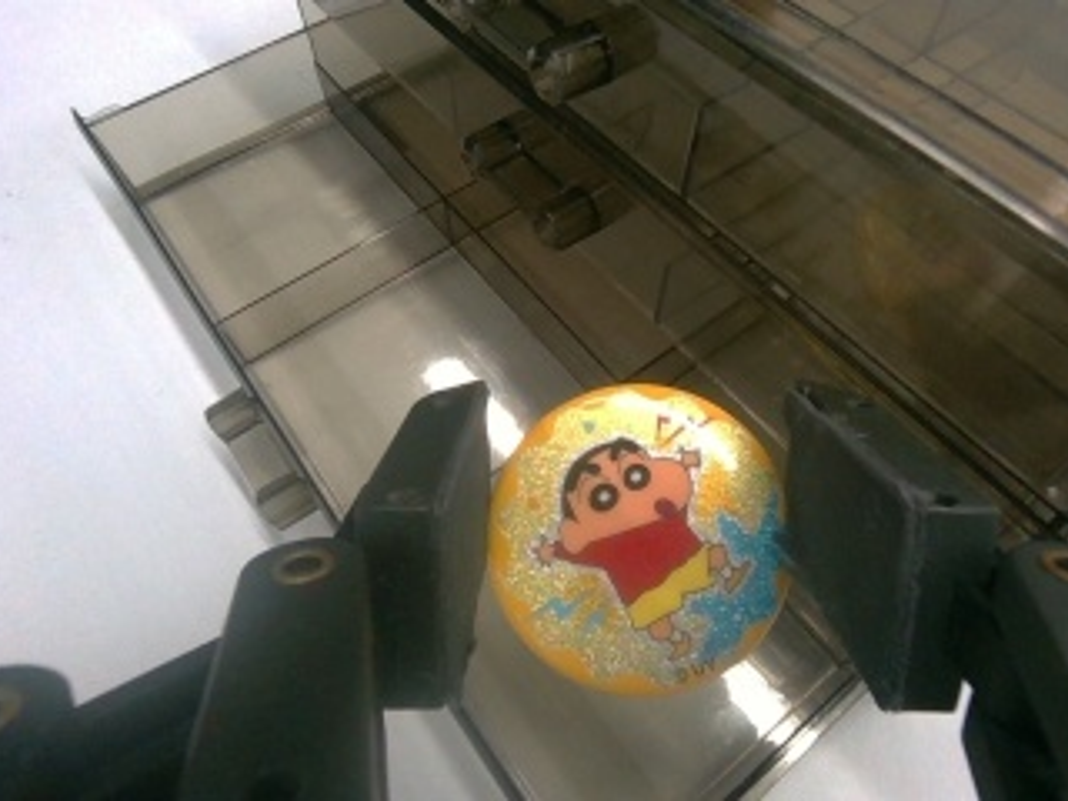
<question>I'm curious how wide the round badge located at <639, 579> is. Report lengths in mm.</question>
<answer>around 34 mm</answer>
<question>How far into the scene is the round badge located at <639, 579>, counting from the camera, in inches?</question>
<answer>around 3.4 in</answer>
